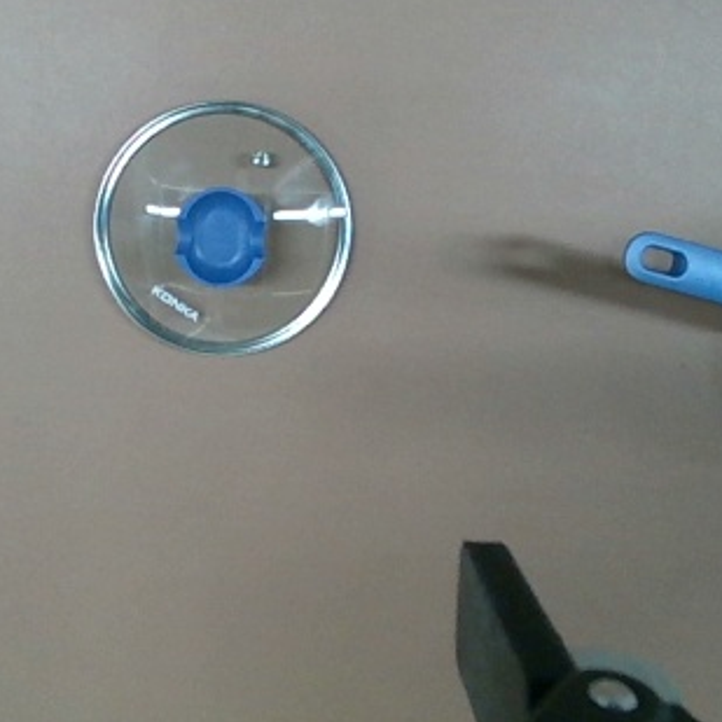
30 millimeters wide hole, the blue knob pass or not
No
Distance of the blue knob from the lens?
Approx. 559 millimeters
